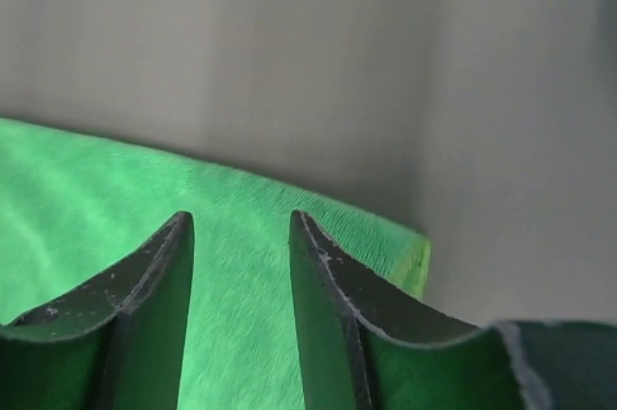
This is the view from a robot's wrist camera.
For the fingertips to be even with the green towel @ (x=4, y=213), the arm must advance 0.064 metres.
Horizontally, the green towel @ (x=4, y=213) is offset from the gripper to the left.
